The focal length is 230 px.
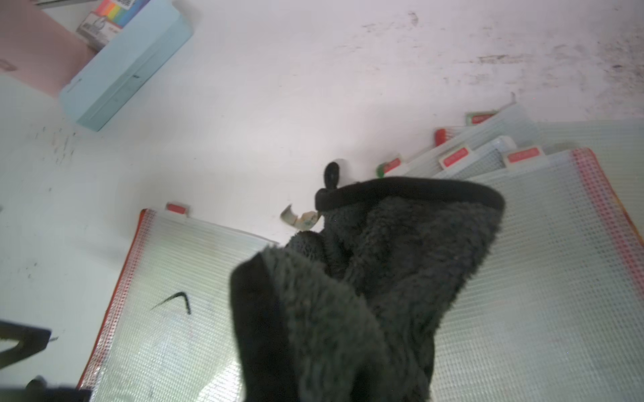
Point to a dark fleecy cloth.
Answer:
[366,278]

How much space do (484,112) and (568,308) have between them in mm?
172

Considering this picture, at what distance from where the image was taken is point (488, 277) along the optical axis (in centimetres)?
19.4

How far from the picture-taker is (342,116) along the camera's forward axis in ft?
0.819

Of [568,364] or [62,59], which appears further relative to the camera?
[62,59]

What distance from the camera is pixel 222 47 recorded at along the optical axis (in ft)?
0.996

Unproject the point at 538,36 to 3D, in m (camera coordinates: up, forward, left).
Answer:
(0.157, 0.230, -0.223)

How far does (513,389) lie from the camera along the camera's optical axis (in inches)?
6.95

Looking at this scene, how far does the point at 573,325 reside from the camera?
178mm

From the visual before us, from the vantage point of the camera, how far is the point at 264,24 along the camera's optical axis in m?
0.297

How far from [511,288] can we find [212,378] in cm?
28.3

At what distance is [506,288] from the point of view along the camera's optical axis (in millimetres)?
190

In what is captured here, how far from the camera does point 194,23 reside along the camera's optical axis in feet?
1.059

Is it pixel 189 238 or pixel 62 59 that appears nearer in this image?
pixel 189 238

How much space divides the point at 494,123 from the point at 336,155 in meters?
0.156

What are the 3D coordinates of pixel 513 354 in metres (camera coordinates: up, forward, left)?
(-0.116, 0.181, -0.155)

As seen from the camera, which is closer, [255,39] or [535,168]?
[535,168]

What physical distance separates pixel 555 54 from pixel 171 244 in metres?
0.446
